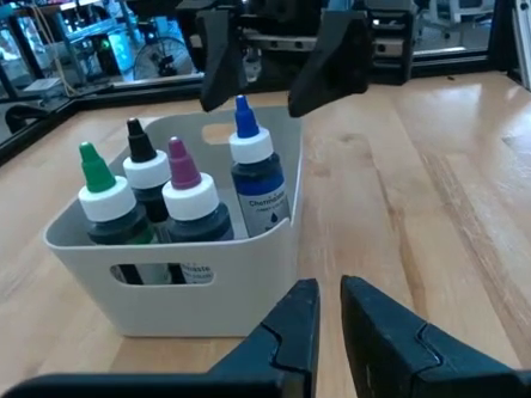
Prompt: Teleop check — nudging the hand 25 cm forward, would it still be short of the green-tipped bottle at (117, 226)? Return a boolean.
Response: false

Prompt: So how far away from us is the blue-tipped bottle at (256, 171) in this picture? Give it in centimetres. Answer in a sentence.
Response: I'd say 25.5 cm.

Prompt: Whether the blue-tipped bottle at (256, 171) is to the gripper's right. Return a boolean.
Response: false

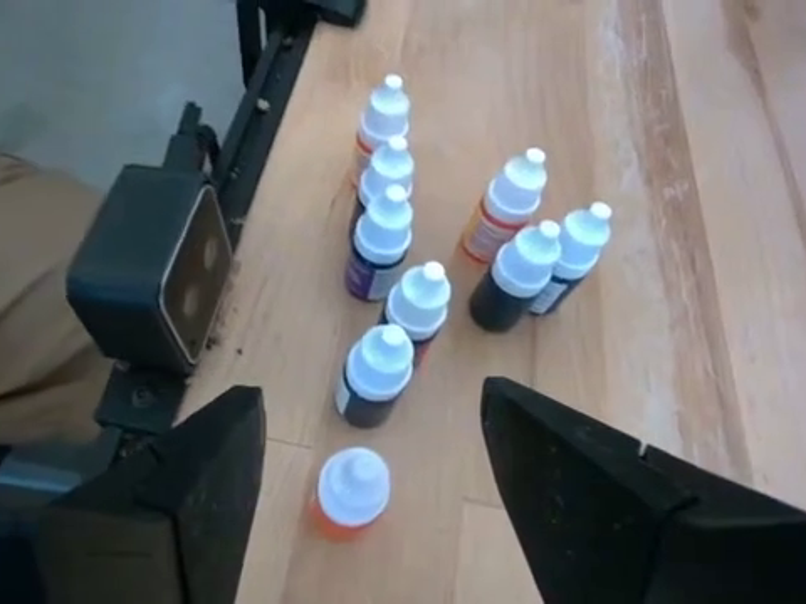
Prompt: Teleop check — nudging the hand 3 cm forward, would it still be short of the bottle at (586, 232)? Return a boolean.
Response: true

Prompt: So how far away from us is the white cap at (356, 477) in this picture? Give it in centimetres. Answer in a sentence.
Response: I'd say 12.3 cm.

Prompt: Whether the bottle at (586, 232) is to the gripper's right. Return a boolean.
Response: true

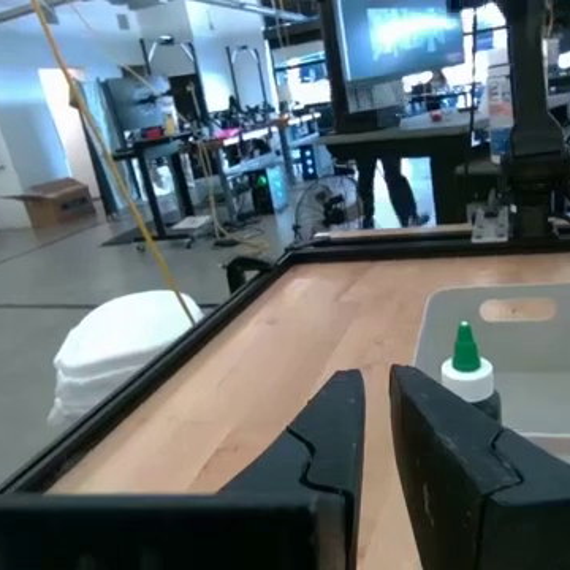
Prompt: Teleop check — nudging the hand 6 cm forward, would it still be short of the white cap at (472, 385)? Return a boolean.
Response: true

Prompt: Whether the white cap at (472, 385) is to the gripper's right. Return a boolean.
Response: true

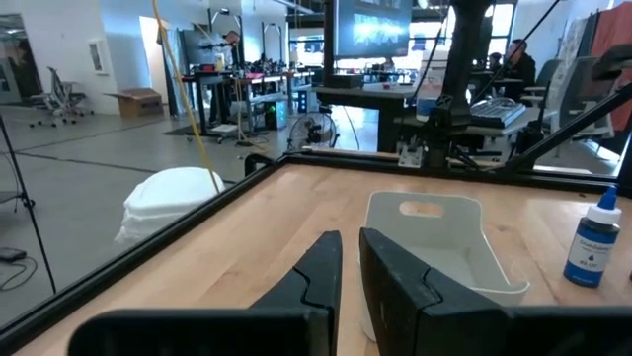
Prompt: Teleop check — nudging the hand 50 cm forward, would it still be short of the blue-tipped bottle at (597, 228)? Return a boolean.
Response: false

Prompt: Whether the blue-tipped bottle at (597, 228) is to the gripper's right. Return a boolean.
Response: true

